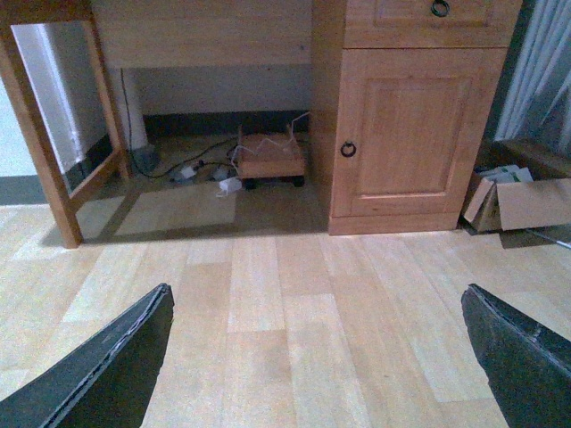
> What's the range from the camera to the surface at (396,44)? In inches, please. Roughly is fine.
33 inches.
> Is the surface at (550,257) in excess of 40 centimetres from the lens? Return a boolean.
true
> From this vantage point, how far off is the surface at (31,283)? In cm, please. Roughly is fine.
It's 93 centimetres away.
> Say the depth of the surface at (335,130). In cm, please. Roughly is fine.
Maybe 97 centimetres.
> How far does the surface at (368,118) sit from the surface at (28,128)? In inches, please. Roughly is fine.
34 inches
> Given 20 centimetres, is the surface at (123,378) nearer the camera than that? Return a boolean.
true
